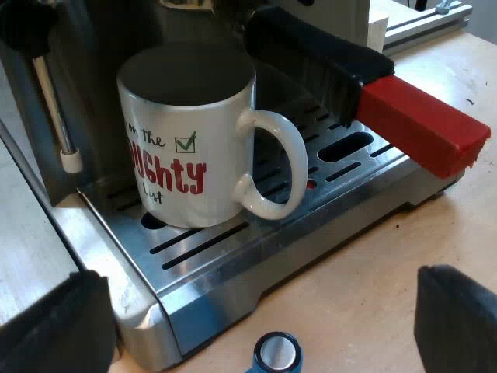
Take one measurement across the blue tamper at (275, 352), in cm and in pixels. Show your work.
Actual size ≈ 2.4 cm
Edge pixels: (253, 352), (300, 352)
Apparent size = 300 - 253 = 47 px
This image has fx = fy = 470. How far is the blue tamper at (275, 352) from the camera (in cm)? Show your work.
Distance from the camera = focal length * actual size / apparent size = 470 * 2.4 / 47 = 24.0 cm
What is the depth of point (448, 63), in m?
0.62
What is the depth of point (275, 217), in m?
0.30
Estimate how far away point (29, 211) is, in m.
0.33
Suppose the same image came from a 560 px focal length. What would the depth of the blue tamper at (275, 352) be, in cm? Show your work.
Distance from the camera = focal length * actual size / apparent size = 560 * 2.4 / 47 = 28.6 cm
